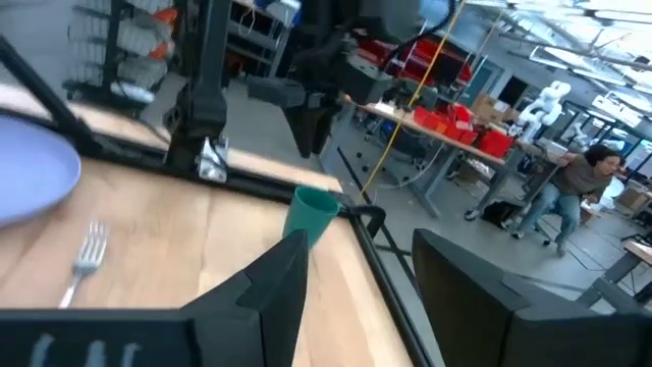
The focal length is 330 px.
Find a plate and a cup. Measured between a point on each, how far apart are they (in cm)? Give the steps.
Plate: at (39, 157), depth ≈ 47.4 cm
Cup: at (313, 210), depth ≈ 51.2 cm
Offset across the image ≈ 40.5 cm
Depth offset = 51.2 - 47.4 = 3.8 cm
Total distance = sqrt(offset across the image^2 + depth offset^2) = sqrt(40.5^2 + 3.8^2) = 40.7 cm
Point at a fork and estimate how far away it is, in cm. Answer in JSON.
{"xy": [87, 263], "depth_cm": 38.0}
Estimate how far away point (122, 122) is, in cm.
67.0
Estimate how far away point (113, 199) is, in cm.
49.1
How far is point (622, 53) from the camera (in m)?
4.112
